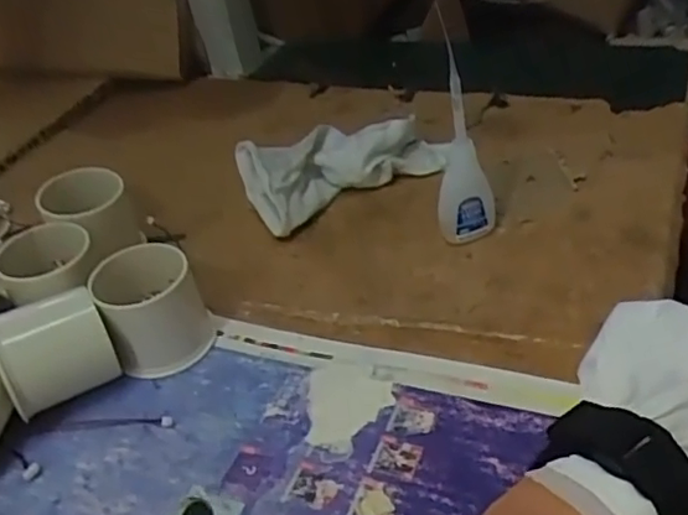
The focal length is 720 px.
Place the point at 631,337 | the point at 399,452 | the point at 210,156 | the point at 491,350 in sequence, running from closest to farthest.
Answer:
the point at 631,337 < the point at 399,452 < the point at 491,350 < the point at 210,156

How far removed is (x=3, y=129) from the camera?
781mm

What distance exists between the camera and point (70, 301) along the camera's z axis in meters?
0.37

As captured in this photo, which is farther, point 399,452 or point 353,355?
point 353,355

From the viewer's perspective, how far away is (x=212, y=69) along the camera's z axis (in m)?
0.73

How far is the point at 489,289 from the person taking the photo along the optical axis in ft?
1.34

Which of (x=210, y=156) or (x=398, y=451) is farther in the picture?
(x=210, y=156)

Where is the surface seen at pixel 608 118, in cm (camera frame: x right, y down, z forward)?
(19.9, -10.5, 53.6)

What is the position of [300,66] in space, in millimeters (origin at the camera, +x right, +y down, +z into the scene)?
(-43, -190, 722)

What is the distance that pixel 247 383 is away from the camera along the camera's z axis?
0.38 m

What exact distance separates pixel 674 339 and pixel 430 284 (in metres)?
0.17

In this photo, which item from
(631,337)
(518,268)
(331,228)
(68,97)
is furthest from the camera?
(68,97)

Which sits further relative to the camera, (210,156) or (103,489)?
(210,156)

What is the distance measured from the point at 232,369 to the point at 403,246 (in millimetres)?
134

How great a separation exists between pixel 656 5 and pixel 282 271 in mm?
1362

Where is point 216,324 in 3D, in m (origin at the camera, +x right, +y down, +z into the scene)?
(-0.072, 0.038, 0.416)

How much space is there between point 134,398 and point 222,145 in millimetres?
286

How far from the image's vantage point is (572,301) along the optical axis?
0.39m

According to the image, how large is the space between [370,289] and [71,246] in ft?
0.57

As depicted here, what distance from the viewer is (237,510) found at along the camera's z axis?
0.32 metres

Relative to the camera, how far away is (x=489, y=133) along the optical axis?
1.787 ft

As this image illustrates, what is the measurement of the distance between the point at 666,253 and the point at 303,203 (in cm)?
23.0

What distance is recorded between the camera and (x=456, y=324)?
38.5cm
